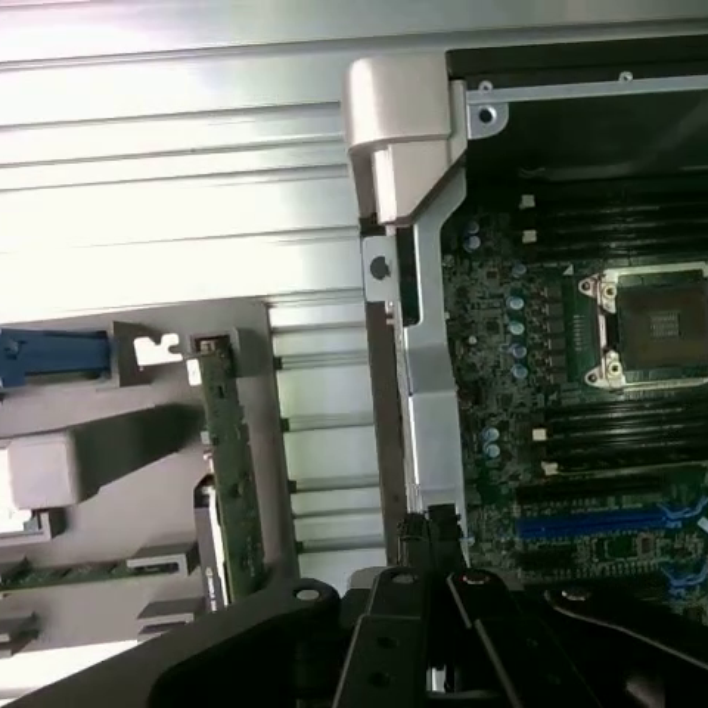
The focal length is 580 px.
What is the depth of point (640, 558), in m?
0.358
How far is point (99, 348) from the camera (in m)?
0.317
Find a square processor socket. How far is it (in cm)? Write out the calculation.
Position in the image: (667, 325)
Opposite edges: (662, 285), (667, 367)
Size in the image = √((667 − 662)² + (367 − 285)²) = 82 px
True size ≈ 5.1 cm
Distance = focal length × true size ÷ size in the image = 580 × 5.1 ÷ 82 = 36.1 cm
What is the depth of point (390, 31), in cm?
36.2
